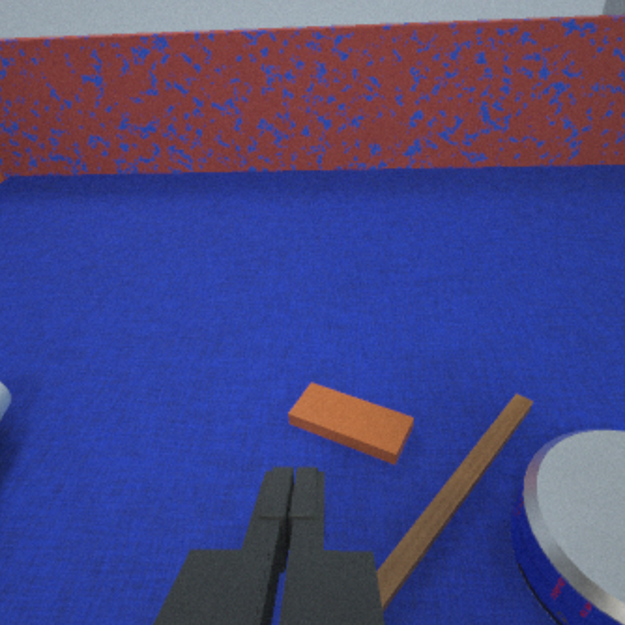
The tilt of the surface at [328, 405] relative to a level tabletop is 0°.
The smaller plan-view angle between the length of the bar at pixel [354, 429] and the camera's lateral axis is 28°.
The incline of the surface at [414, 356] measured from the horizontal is 0°.
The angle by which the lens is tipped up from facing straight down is 54°.
